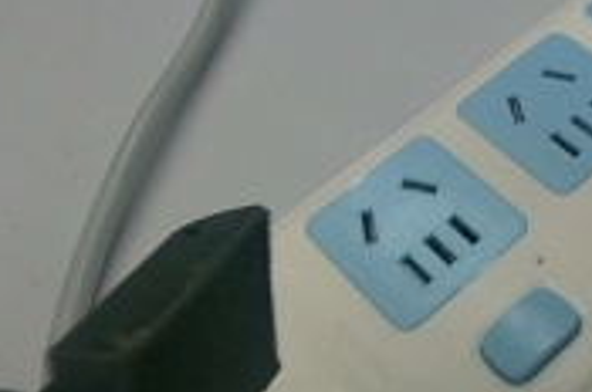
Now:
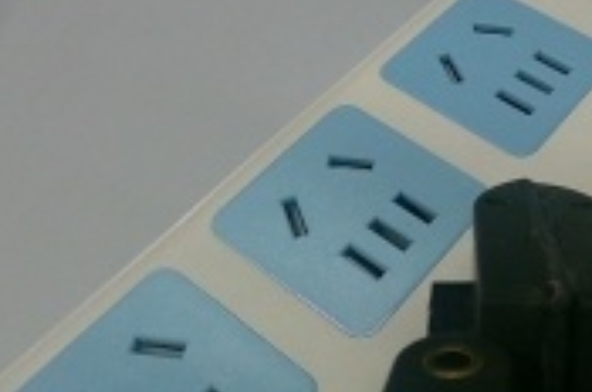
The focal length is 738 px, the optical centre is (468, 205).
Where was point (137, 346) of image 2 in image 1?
[404, 184]
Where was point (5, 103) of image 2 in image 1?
[290, 21]
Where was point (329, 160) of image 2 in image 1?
[543, 72]
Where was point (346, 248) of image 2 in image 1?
[553, 134]
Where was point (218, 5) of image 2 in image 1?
out of view
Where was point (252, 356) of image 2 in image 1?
[482, 199]
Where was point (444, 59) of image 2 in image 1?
out of view
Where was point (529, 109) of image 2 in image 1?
out of view
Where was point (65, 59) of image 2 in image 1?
out of view
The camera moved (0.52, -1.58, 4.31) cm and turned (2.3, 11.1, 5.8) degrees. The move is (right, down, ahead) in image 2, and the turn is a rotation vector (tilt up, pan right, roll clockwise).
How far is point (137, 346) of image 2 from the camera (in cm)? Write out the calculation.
In image 1: (404, 184)
Lens distortion: small
Corrected for the turn = (404, 184) rotated by (-2.3, -11.1, -5.8) degrees = (255, 228)
Disparity in x = 255 - 137 = 118 px
Pixels from centre = 255 - 468 = -213 px
Depth = (focal length * move right - pixels from centre * move ahead) / disparity = (738 * 0.52 - (-213) * 4.31) / 118 = (383.76 - (-918.03)) / 118 = 1301.79 / 118 = 11.0 cm
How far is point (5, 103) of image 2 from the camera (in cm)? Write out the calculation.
In image 1: (290, 21)
Lens distortion: small
Corrected for the turn = (290, 21) rotated by (-2.3, -11.1, -5.8) degrees = (114, 68)
Disparity in x = 114 - 5 = 109 px
Pixels from centre = 114 - 468 = -354 px
Depth = (focal length * move right - pixels from centre * move ahead) / disparity = (738 * 0.52 - (-354) * 4.31) / 109 = (383.76 - (-1525.74)) / 109 = 1909.5 / 109 = 17.5 cm
